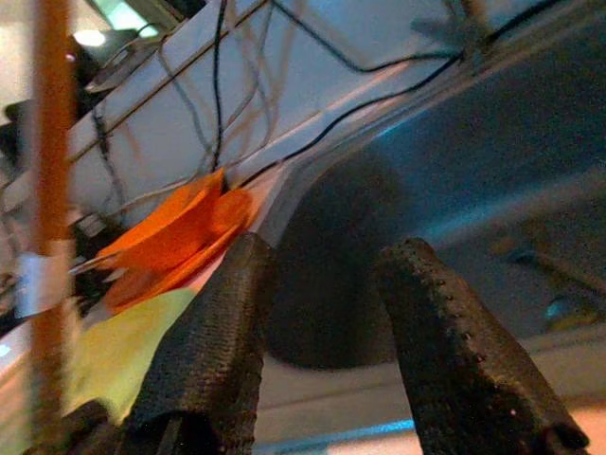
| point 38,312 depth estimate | 0.135 m |
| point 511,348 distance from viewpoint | 0.062 m |
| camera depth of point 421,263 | 0.085 m |
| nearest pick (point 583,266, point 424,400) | point 424,400 |
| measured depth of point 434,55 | 0.458 m |
